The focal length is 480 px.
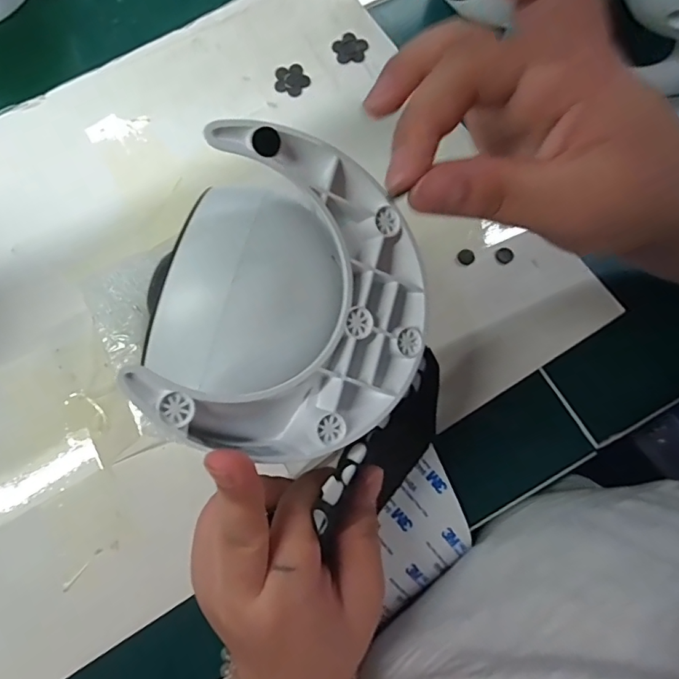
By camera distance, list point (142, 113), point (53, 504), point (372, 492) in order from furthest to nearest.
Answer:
1. point (142, 113)
2. point (53, 504)
3. point (372, 492)

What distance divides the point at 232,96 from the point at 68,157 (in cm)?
12.7

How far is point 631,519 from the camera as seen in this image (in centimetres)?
25.2

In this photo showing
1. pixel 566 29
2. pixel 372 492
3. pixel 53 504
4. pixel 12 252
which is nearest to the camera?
pixel 566 29

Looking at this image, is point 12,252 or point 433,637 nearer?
point 433,637

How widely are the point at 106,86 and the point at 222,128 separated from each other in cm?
24.6

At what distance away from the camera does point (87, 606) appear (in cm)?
24.9

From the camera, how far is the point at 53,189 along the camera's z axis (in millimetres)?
303

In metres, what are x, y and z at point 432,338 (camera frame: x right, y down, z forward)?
(0.055, -0.002, 0.318)

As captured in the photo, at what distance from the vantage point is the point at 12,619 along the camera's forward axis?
0.242 meters

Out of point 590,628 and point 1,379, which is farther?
point 1,379

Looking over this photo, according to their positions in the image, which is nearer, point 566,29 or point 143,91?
point 566,29

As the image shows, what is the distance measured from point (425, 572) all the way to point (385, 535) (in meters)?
0.035

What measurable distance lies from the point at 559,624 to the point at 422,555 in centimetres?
6.9

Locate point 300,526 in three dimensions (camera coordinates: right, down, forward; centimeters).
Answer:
(-1.7, 7.0, 18.8)

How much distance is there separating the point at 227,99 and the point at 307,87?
6.0 cm

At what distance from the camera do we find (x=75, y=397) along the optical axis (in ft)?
0.893

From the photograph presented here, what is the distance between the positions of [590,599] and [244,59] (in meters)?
0.383

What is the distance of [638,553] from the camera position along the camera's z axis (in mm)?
236

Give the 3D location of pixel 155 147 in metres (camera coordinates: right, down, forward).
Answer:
(-0.132, -0.138, 0.319)

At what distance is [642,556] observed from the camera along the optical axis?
0.768ft

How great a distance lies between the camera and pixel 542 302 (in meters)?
0.325

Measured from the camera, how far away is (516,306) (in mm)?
321
